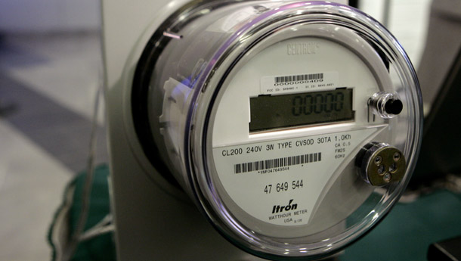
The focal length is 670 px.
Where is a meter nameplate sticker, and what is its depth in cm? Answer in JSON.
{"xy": [284, 173], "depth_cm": 46.7}
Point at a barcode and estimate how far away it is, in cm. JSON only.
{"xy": [276, 163], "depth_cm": 46.4}
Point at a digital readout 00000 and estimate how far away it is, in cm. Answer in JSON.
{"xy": [300, 109], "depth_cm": 46.6}
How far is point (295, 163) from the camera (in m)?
0.47
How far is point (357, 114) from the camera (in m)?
0.48
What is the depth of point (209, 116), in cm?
43.0
